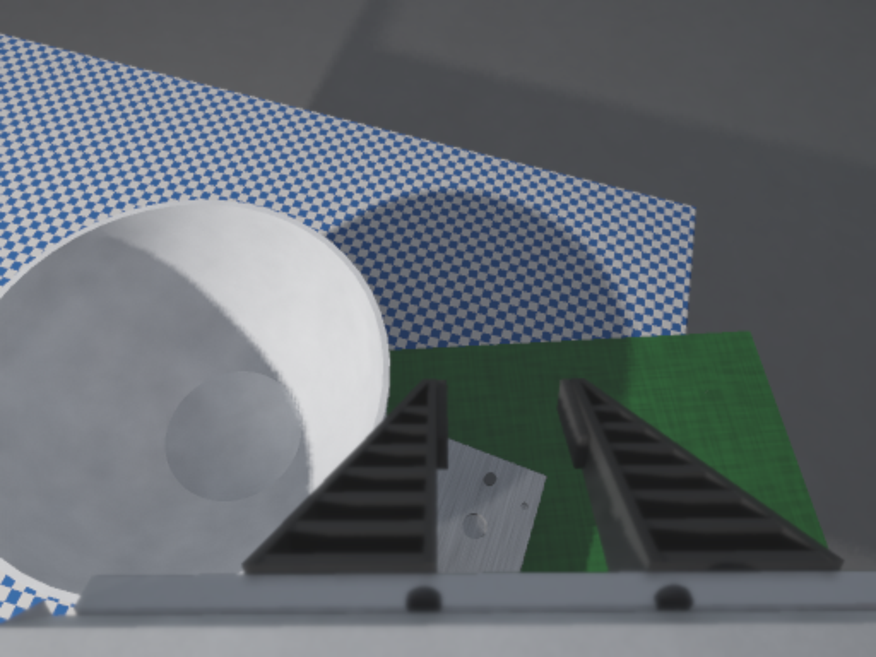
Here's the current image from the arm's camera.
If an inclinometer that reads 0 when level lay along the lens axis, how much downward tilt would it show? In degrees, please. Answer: 64 degrees
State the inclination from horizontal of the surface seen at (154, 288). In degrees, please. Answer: 66 degrees
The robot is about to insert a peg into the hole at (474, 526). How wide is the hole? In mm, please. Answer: 16 mm
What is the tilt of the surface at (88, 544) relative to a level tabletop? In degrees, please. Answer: 65 degrees
